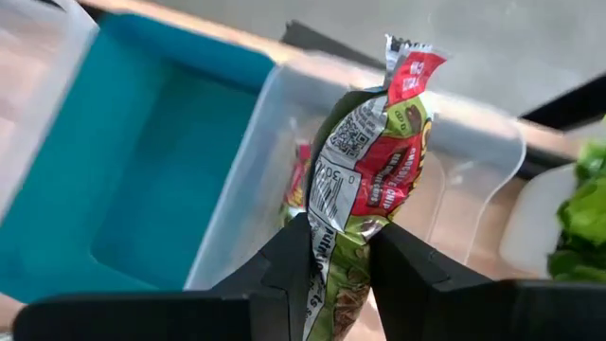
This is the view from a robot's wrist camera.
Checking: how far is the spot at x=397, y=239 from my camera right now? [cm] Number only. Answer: 8.1
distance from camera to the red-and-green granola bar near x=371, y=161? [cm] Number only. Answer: 8.2
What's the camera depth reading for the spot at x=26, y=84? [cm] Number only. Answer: 26.6
